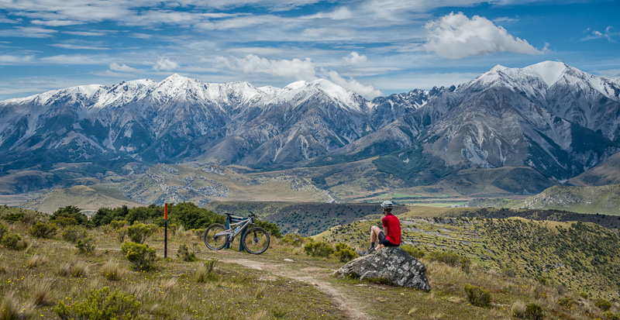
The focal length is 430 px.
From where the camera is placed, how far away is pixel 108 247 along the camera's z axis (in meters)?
24.0

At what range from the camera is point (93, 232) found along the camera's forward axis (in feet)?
104

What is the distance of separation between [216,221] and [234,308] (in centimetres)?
4087

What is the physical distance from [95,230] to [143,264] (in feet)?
63.1

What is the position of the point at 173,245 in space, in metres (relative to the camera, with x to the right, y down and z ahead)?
(-8.85, 5.51, 27.80)

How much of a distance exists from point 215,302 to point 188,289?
1589 millimetres

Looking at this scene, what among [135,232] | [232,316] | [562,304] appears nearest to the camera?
[232,316]

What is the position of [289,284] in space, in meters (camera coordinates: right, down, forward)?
(-0.86, 5.21, 17.95)

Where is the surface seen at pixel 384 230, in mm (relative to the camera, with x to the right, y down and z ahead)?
(3662, 3453, 21047)

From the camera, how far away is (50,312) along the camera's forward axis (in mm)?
10422

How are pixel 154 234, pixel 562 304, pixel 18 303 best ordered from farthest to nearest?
1. pixel 154 234
2. pixel 562 304
3. pixel 18 303

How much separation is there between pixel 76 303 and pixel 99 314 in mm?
677

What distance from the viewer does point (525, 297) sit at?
22375mm

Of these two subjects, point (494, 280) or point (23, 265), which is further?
point (494, 280)

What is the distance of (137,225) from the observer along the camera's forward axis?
27500 mm

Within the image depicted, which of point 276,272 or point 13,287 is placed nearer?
point 13,287

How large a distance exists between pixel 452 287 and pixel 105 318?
1684cm

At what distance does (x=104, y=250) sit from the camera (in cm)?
2208

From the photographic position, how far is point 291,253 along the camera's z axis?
2967cm

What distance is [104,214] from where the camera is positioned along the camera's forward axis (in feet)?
190

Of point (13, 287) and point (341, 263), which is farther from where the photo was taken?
point (341, 263)

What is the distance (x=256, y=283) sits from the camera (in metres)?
17.2

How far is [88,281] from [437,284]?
15958 millimetres
